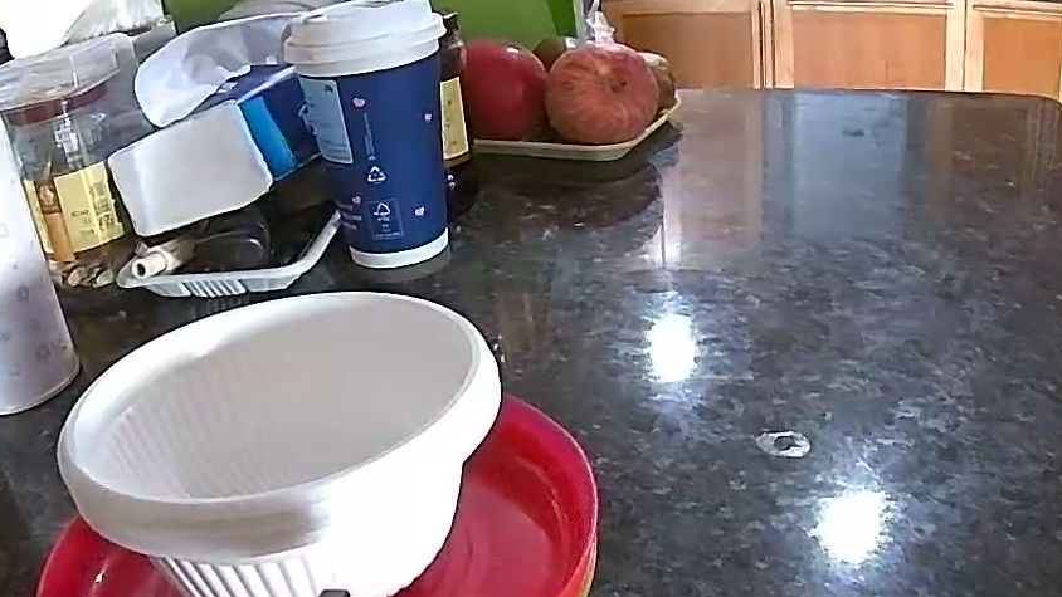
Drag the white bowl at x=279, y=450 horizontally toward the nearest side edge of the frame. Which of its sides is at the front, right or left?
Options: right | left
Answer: left
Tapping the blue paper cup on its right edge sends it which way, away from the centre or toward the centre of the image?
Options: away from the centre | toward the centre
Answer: away from the centre
